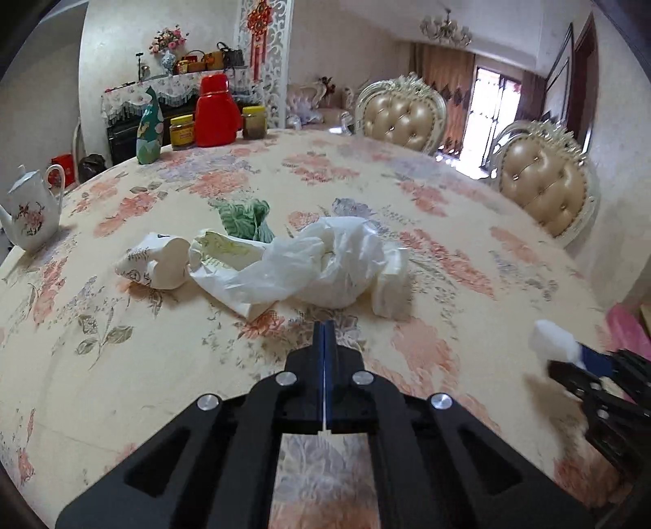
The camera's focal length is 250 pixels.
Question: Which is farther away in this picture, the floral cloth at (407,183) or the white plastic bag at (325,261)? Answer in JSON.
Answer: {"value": "floral cloth"}

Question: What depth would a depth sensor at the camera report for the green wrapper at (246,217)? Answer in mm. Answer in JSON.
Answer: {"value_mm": 210}

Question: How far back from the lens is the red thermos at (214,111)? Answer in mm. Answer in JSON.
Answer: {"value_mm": 590}

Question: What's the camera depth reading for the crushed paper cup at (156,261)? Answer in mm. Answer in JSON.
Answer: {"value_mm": 189}

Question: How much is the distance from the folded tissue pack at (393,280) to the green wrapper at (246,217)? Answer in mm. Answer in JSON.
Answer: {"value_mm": 135}

